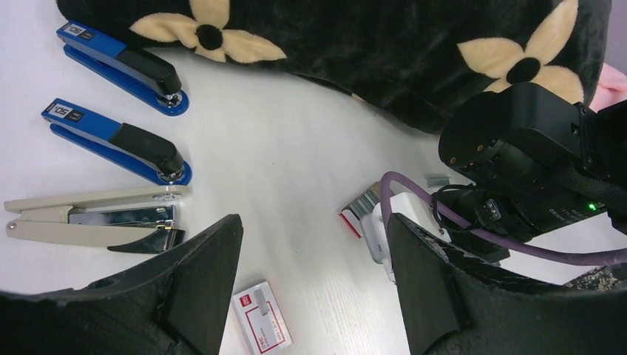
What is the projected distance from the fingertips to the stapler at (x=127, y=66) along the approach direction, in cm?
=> 22
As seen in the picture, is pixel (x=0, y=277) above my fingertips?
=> no
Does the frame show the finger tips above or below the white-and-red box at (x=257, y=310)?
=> above
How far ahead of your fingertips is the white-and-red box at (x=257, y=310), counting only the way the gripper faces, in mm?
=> 21
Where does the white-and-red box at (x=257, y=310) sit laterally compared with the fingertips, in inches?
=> 2 left
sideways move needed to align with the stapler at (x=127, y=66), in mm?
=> 197 left
